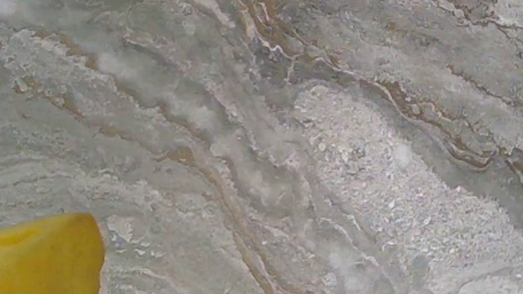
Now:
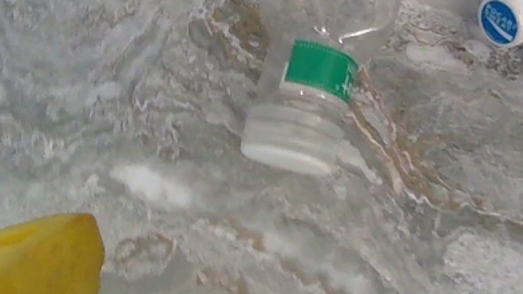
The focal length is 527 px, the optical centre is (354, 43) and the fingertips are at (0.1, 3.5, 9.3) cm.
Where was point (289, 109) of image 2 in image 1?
out of view
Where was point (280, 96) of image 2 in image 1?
out of view
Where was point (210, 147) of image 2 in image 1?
out of view
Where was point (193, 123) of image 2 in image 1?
out of view
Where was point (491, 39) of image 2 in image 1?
out of view
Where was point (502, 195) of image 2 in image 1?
[358, 57]
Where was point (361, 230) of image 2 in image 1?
[209, 66]
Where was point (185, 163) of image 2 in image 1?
out of view
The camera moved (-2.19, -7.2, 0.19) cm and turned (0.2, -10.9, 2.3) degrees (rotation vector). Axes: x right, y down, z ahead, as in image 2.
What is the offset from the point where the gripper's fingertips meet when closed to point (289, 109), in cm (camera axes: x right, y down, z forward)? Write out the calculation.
Match in image 1: out of view, so can't triangulate
Depth: about 20.5 cm
Right of the camera = (x - centre x) * depth / focal length = (289 - 354) * 20.5 / 527 = -2.5 cm
Down from the camera = (y - centre y) * depth / focal length = (109 - 43) * 20.5 / 527 = 2.6 cm
From the fingertips = (right, down, depth) - fingertips = (-2.5, 2.6, 20.5) - (0.1, 3.5, 9.3) = (-2.6, -0.9, 11.2) cm
Is that point where the fingertips would close? no
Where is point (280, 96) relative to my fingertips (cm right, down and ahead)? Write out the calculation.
Match in image 1: out of view, so can't triangulate
Depth: about 20.8 cm
Right of the camera = (x - centre x) * depth / focal length = (280 - 354) * 20.8 / 527 = -2.9 cm
Down from the camera = (y - centre y) * depth / focal length = (96 - 43) * 20.8 / 527 = 2.1 cm
From the fingertips = (right, down, depth) - fingertips = (-2.9, 2.1, 20.8) - (0.1, 3.5, 9.3) = (-3.0, -1.4, 11.5) cm
Is that point where the fingertips would close? no
